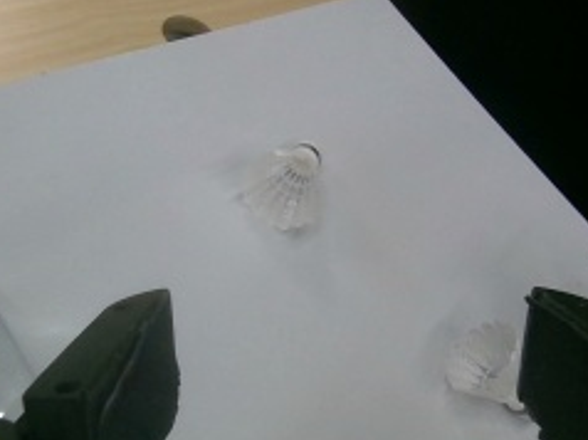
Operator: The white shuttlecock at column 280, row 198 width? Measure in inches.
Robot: Approximately 2.1 inches
